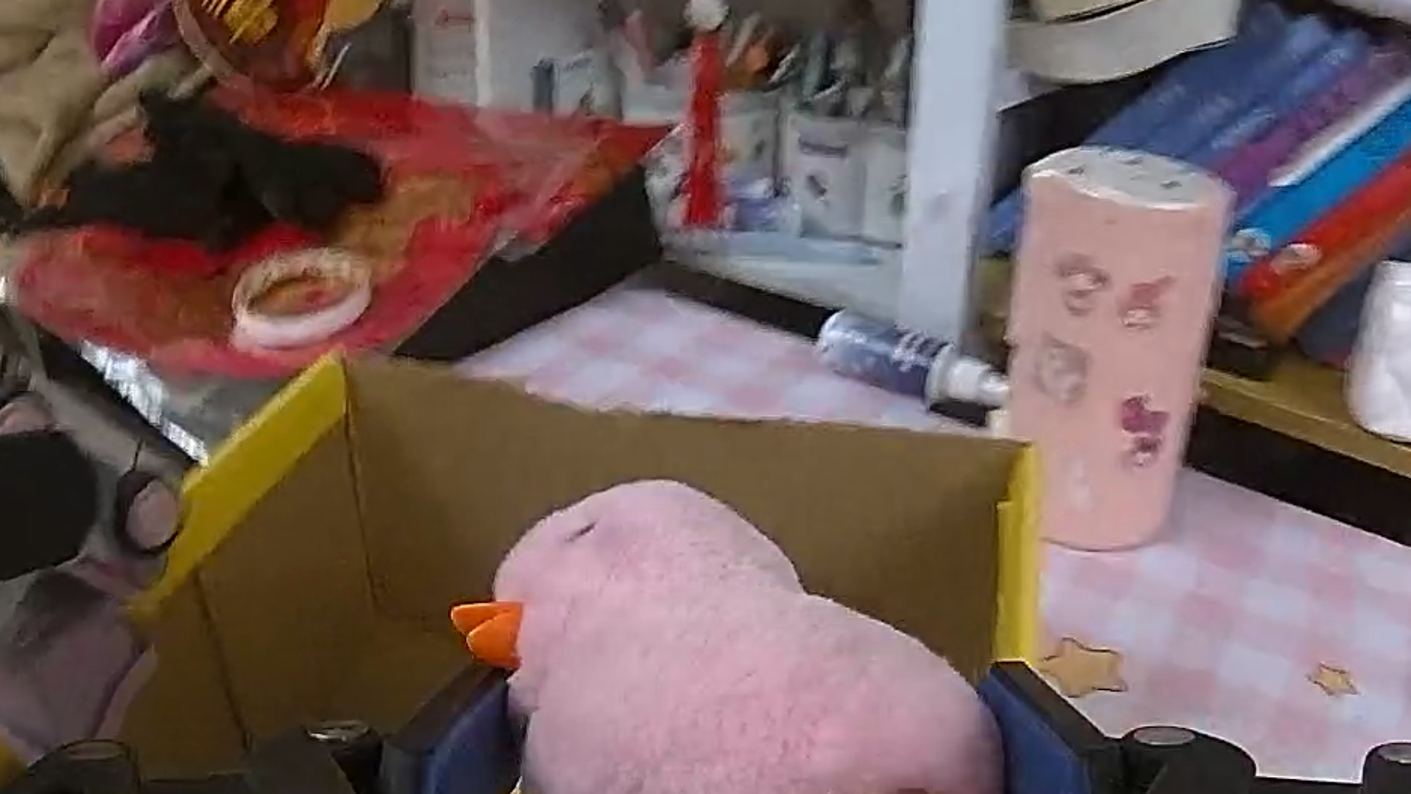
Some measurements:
Q1. Scanning the photo from its left edge to its right, does the centre come after or before the pink cylinder located at (1110,351)? Answer in JSON.
A1. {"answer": "before"}

Q2. With only the camera's flash lighting them and equally reflective surfaces, which should I tell someone will look brighter, the pink cylinder located at (1110,351) or the pink plush chick? Answer in JSON.
A2. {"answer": "the pink plush chick"}

Q3. If the robot grabbed the pink plush chick when it meant to grab the pink cylinder located at (1110,351), did it err to the left or right? Answer in JSON.
A3. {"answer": "left"}

Q4. Suppose a haze effect is added that grows stronger toward the top of the picture; which of the pink plush chick or the pink cylinder located at (1110,351) looks hazier? Answer in JSON.
A4. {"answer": "the pink cylinder"}

